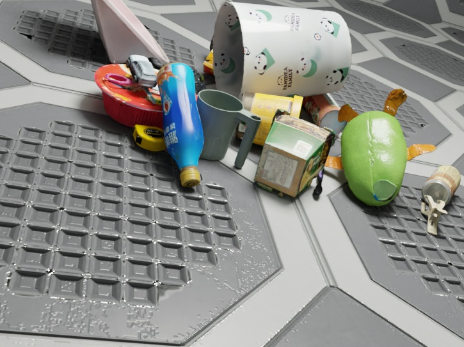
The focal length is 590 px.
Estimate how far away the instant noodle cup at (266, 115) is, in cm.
114.2
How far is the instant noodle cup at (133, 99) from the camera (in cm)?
109.6
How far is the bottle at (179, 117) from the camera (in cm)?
97.5
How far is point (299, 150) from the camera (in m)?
0.970
